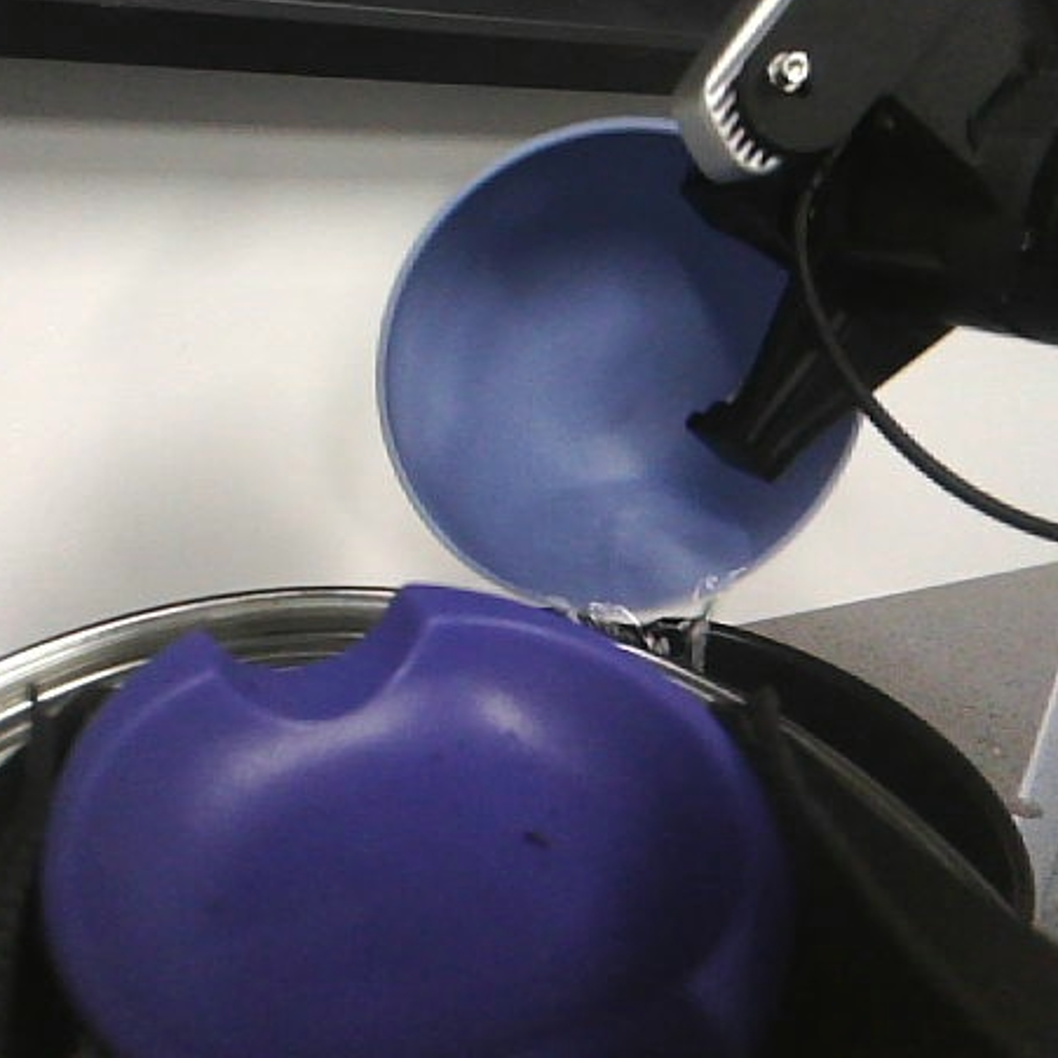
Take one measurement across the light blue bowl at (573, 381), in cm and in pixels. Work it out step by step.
Real size: about 13.6 cm
Opposite edges: (455, 200), (740, 575)
Size in pixels = sqrt((740 - 455)^2 + (575 - 200)^2) = 471 px
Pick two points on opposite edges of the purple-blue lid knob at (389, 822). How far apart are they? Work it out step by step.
Real size: about 5.4 cm
Opposite edges: (50, 822), (772, 822)
Size in pixels = 772 - 50 = 722 px
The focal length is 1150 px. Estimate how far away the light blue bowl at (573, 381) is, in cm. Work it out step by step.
Depth = focal length * real size / size in pixels = 1150 * 13.6 / 471 = 33.2 cm
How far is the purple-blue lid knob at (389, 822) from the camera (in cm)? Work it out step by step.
Depth = focal length * real size / size in pixels = 1150 * 5.4 / 722 = 8.6 cm
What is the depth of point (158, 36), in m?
0.37
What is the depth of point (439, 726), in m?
0.09
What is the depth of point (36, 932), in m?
0.08
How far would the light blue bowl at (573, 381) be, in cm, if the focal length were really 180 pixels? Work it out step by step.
Depth = focal length * real size / size in pixels = 180 * 13.6 / 471 = 5.2 cm
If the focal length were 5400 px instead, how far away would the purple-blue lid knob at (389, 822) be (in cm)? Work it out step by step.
Depth = focal length * real size / size in pixels = 5400 * 5.4 / 722 = 40.4 cm
